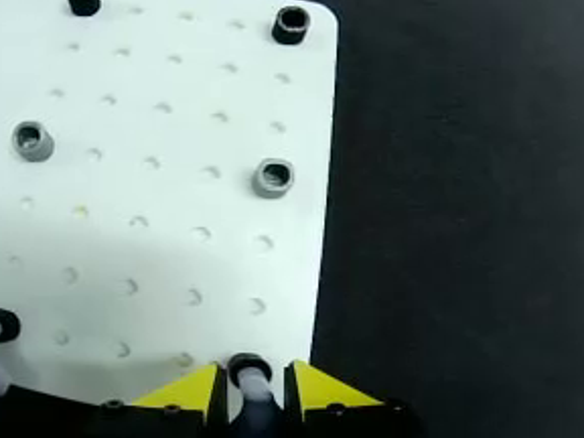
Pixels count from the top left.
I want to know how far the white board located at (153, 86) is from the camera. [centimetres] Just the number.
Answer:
14.1
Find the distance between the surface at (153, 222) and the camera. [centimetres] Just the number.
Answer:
13.2
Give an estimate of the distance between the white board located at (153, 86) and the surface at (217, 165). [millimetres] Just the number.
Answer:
38
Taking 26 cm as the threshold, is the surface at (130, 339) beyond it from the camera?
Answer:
no
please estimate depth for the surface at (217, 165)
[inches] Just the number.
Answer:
5.6
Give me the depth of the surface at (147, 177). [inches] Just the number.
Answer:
5.3
